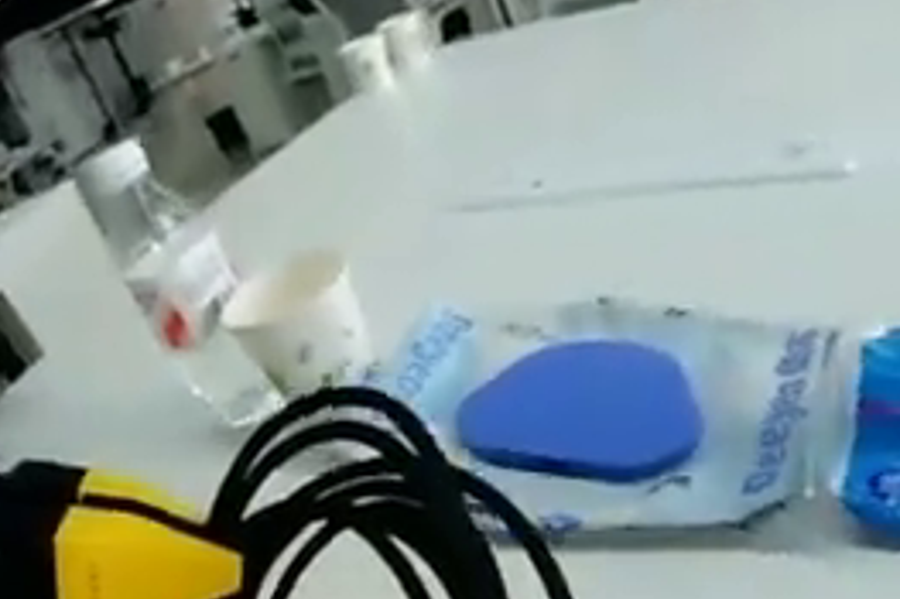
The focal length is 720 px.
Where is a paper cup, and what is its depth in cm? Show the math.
Position in the image: (323, 354)
Opposite edges: (243, 348), (356, 308)
Span in the image = sqrt((356 - 243)**2 + (348 - 308)**2) = 120 px
Real span ~ 5.8 cm
Distance from the camera = focal length * real span / span in the image = 720 * 5.8 / 120 = 34.8 cm
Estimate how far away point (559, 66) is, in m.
0.79
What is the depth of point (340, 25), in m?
2.89
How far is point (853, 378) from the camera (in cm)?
23.8
